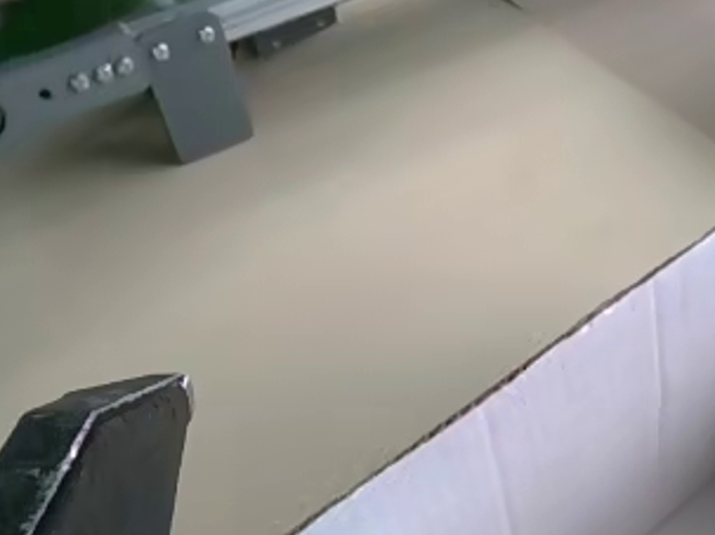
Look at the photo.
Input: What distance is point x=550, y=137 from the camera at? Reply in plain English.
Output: Looks like 40.0 centimetres.
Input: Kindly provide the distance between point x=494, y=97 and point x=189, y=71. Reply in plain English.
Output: About 13.8 centimetres, straight-line.
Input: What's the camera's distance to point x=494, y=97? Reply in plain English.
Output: About 44.1 centimetres from the camera.
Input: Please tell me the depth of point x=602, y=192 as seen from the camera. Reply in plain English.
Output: Around 35.6 centimetres.
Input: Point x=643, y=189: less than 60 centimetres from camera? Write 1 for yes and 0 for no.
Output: 1
